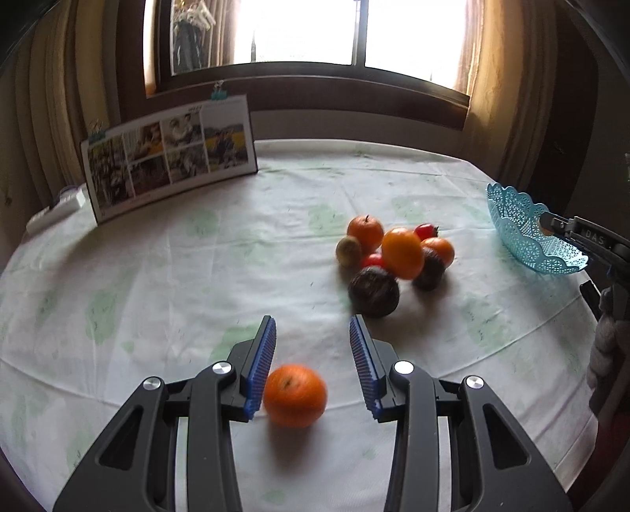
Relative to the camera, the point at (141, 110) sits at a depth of 52 cm.
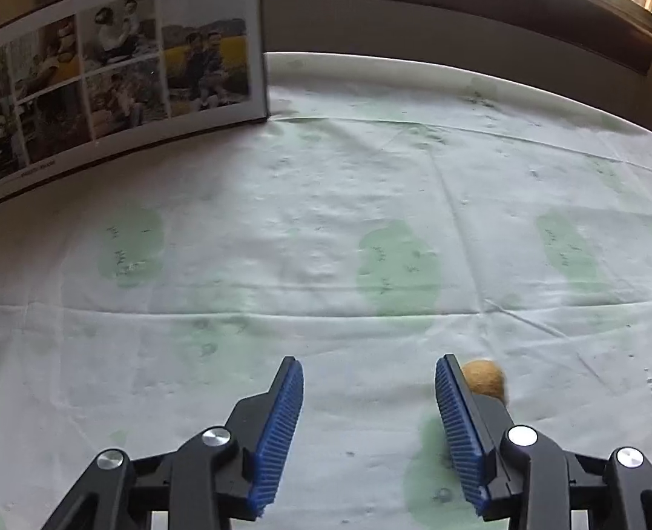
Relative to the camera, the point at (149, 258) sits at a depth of 19 cm.
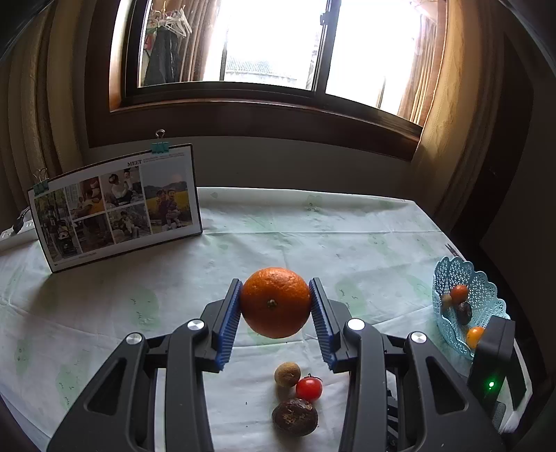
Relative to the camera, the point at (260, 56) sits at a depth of 57 cm.
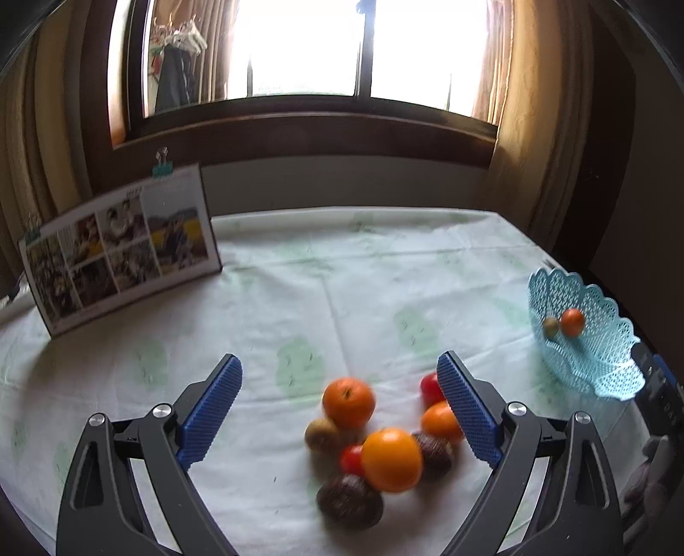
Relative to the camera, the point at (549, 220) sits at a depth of 76 cm.
